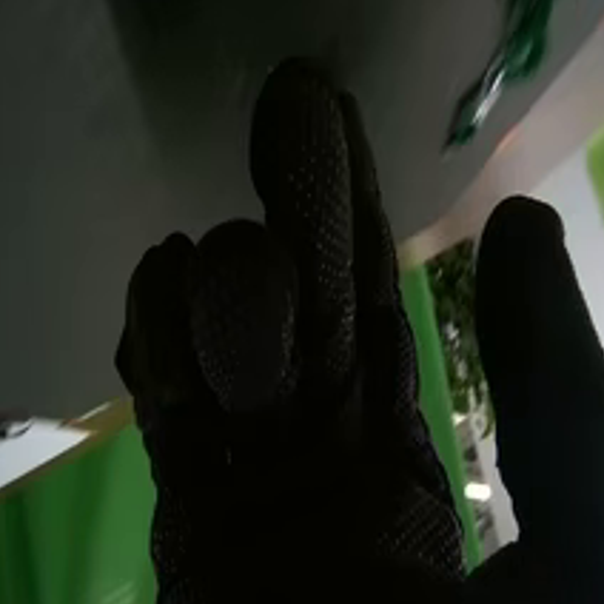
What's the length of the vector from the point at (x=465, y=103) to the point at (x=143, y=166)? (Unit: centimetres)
approximately 19.4 cm
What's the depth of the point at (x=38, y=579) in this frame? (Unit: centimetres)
approximately 113.3 cm
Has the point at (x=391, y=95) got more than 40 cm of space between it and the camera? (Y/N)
N
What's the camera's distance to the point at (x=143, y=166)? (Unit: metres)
approximately 0.131 m
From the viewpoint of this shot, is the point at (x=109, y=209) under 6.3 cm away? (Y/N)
N
